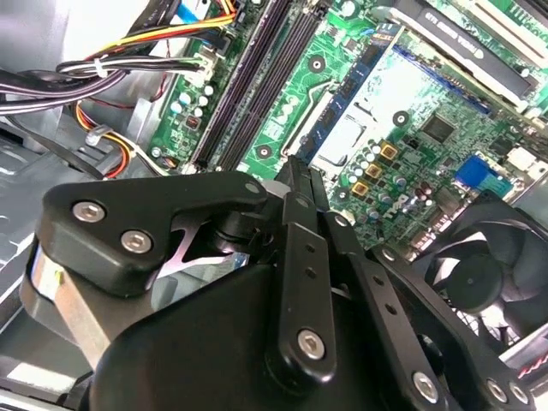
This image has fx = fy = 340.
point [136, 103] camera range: 25.7 cm
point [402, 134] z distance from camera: 25.9 cm
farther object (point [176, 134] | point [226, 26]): point [176, 134]
